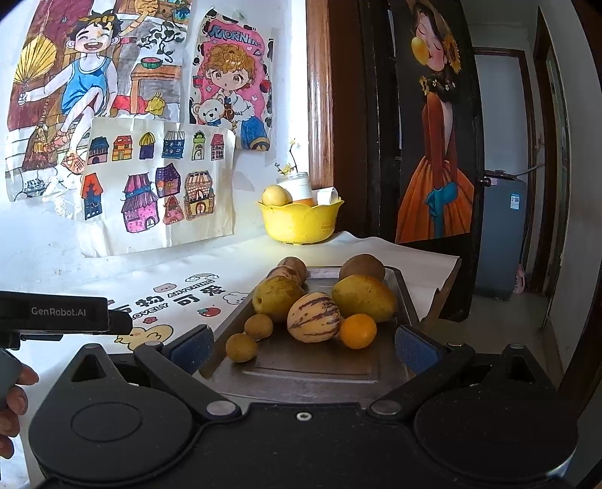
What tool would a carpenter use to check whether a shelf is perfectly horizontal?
A spirit level
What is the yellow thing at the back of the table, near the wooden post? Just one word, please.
Bowl
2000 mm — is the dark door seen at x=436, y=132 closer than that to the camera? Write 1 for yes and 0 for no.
1
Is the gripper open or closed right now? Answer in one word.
Open
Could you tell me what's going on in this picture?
A gripper faces a metal tray of assorted fruit on a white-covered table, in a room decorated with colorful pictures.
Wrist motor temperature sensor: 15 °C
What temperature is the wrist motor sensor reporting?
The wrist motor temperature is 15 °C.
